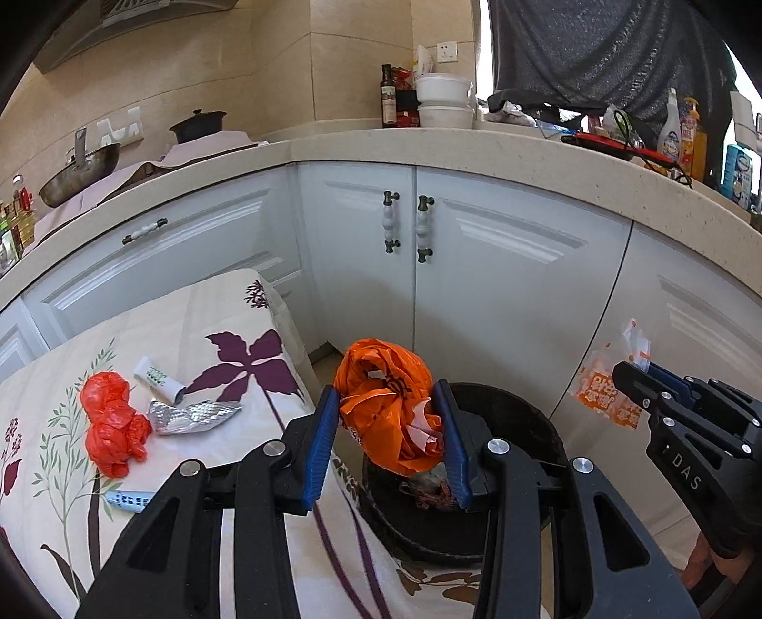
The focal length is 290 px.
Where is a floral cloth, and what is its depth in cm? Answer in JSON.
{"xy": [228, 328], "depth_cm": 28.7}
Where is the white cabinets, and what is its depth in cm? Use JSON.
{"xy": [476, 267], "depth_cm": 44.5}
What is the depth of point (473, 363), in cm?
54.6
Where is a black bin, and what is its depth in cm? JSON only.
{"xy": [519, 418], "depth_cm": 39.7}
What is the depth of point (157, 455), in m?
0.16
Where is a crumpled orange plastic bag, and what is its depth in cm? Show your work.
Location: (381, 385)
Endpoints: (341, 419), (431, 398)
Size in the image = √((431 - 341)² + (419 - 398)²) = 92 px
Physical size ≈ 3.5 cm
Distance = focal length × physical size / size in the image = 290 × 3.5 / 92 = 11.0 cm
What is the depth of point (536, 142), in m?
0.25
